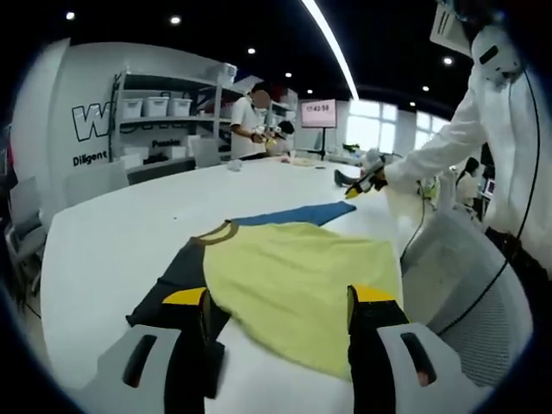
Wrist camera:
How far does the wall screen at [318, 113] lie from the point of view of this shot, in m? No need to be exact.
about 2.0 metres
Tell me the distance from the viewpoint to the spot at pixel [156, 184]. (in m) No need to be exact.
about 0.8 metres
What distance is there between the wall screen at [318, 113] and the spot at pixel [179, 231], in m? No need to be exact.
about 2.1 metres
what depth is the spot at pixel [146, 154] at
(in m) No need to be exact.
about 1.8 metres
what is distance of the spot at pixel [312, 320] to the camera
(in m) No need to be exact.
about 0.2 metres
Which has the larger depth value, the spot at pixel [189, 97] or the spot at pixel [179, 231]?
the spot at pixel [189, 97]
